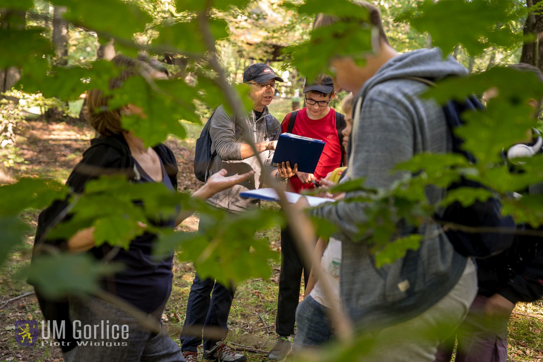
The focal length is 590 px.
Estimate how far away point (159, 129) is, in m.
1.498
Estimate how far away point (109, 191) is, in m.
1.442
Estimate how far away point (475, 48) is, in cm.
139.0
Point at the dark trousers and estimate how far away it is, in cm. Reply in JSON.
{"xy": [206, 311], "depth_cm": 293.5}
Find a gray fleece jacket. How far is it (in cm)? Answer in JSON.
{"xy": [375, 163], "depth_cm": 168.2}
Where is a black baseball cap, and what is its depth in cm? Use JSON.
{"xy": [260, 74], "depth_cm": 301.9}
